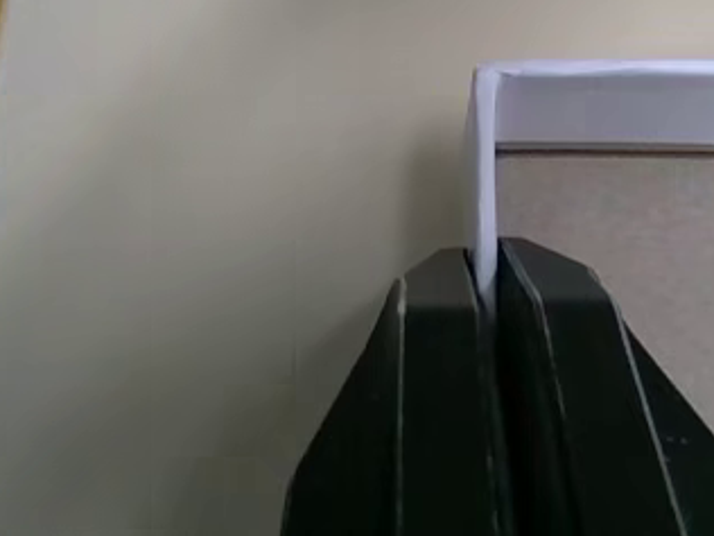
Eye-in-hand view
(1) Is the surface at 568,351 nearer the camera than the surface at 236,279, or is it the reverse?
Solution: the surface at 568,351
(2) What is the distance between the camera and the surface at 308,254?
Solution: 0.125 m
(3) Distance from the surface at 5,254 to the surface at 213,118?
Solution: 0.034 m
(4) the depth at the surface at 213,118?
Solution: 0.133 m
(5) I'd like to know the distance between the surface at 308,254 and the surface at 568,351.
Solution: 0.060 m
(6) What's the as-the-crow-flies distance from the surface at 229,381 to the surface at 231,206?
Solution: 0.026 m
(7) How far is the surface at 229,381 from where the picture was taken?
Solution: 0.116 m
